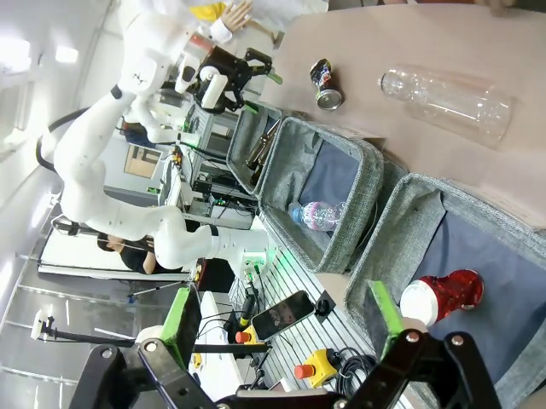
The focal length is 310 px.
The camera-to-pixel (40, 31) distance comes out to 2.13 m.
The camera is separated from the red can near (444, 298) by 0.26 m.
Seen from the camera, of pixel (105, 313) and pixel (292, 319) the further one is pixel (105, 313).
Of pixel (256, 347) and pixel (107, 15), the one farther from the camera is pixel (107, 15).
